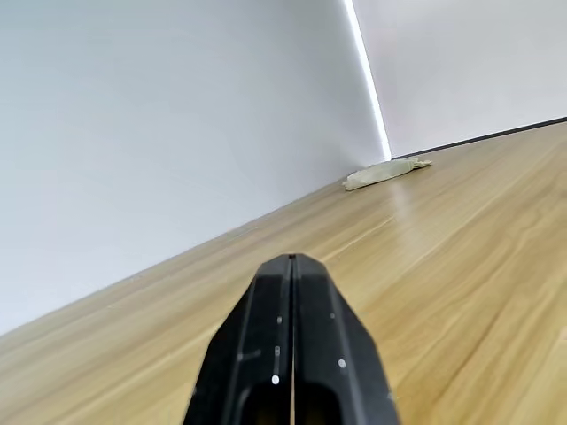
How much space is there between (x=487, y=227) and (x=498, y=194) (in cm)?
10.9

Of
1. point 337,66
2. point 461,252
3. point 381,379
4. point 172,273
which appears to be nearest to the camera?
point 381,379

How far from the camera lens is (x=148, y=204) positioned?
587mm

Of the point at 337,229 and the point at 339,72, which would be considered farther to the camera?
the point at 339,72

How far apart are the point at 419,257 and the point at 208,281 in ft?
0.951

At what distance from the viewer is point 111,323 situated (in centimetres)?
37.0

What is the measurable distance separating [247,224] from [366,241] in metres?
0.411

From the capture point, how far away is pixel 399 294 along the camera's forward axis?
0.222 meters

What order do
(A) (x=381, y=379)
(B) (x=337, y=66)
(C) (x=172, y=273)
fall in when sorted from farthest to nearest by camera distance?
(B) (x=337, y=66) → (C) (x=172, y=273) → (A) (x=381, y=379)

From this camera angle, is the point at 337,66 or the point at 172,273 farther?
the point at 337,66

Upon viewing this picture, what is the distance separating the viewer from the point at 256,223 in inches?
26.71

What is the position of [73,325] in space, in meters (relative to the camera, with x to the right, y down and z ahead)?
(-0.326, 0.144, 0.407)

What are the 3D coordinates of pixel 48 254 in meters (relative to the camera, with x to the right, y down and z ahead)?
(-0.434, 0.043, 0.482)

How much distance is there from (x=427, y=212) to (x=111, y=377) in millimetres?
410

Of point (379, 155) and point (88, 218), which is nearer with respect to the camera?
point (88, 218)

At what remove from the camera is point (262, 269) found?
0.081 m

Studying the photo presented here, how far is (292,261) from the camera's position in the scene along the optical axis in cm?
8.6

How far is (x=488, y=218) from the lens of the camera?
0.979 feet

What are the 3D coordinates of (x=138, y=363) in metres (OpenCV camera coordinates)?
(-0.142, 0.126, 0.255)

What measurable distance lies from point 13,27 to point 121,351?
0.624 meters

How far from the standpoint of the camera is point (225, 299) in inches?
12.72

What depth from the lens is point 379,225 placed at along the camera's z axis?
0.386 meters

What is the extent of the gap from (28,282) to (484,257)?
66.8 cm
